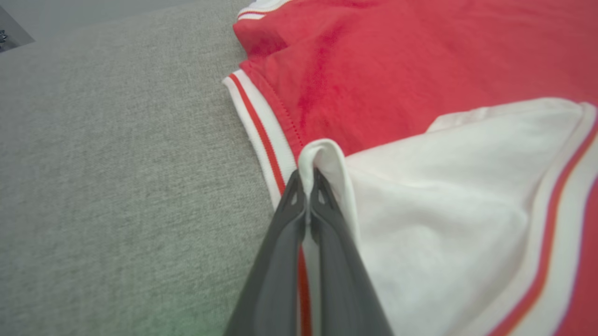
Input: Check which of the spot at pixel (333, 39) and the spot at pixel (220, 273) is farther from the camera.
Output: spot at pixel (333, 39)
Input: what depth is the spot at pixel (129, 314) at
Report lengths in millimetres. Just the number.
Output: 76
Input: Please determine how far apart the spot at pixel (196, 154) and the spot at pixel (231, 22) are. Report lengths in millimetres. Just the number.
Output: 114
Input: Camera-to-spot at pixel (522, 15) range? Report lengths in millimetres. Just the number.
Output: 154
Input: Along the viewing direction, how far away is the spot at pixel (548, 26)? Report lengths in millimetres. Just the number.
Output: 145
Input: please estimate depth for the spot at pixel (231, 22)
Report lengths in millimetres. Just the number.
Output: 164
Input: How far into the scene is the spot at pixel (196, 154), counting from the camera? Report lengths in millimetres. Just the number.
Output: 105
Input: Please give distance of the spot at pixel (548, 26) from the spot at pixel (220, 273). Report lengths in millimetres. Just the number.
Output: 249
